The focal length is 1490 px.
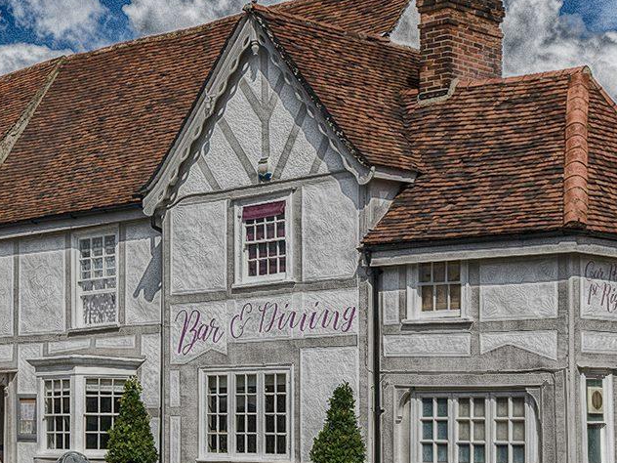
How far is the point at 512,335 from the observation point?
66.1 ft

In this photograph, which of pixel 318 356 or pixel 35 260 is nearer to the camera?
pixel 318 356

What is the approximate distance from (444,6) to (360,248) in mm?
4760

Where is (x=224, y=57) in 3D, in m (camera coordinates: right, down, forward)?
(-1.32, -2.72, 23.27)

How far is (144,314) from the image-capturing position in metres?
25.1

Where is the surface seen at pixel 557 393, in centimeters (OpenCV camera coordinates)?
(322, 210, 1970)

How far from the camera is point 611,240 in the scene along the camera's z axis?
20073 millimetres

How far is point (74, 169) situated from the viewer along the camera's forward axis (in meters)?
27.5

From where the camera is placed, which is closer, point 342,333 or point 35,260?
point 342,333

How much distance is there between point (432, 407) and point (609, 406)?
235 centimetres

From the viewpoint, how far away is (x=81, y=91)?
100 feet

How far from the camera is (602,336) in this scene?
20.3 meters

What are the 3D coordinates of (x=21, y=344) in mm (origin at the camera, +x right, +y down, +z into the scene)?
(-5288, 2086, 27258)

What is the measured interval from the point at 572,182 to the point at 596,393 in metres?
2.81

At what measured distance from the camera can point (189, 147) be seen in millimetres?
23747

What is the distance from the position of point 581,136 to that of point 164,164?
6604 millimetres

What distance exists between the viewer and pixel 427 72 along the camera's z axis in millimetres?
23970

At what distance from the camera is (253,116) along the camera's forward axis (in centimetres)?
2313

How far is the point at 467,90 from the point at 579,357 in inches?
212

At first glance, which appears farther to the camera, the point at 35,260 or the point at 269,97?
the point at 35,260

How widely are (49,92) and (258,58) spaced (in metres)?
9.66
